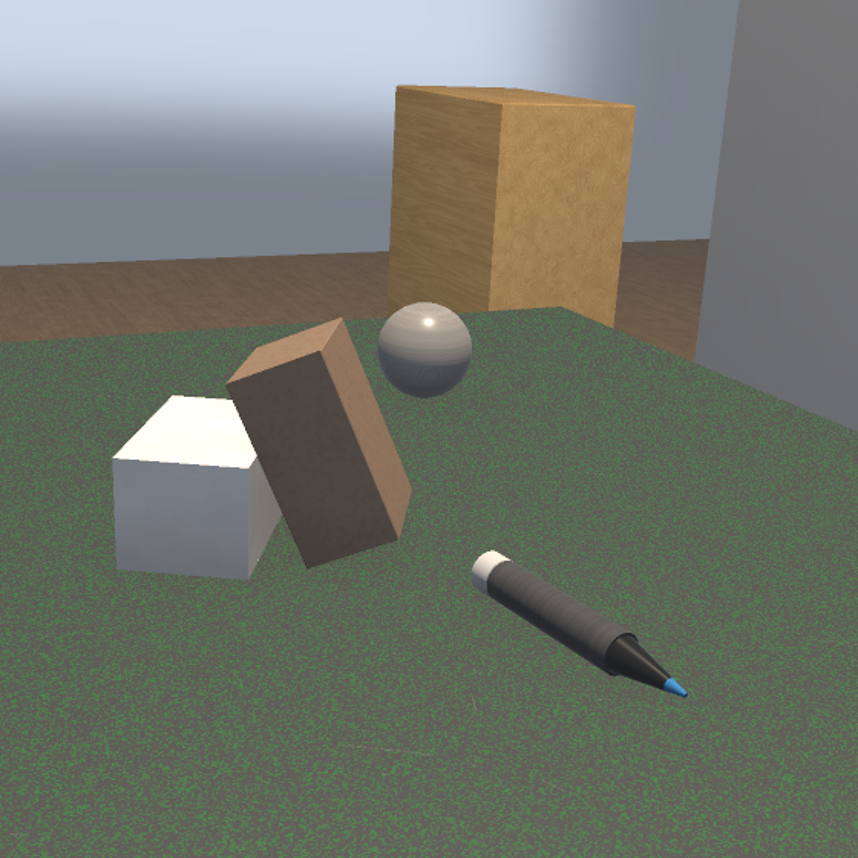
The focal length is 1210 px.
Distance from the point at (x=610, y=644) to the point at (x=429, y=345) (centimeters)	34.7
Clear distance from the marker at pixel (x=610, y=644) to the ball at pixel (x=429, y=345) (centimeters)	25.8
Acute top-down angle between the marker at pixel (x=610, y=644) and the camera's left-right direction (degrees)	55
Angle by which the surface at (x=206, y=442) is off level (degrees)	0
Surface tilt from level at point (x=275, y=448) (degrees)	90
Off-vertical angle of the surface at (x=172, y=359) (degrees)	90
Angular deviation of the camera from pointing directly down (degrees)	71
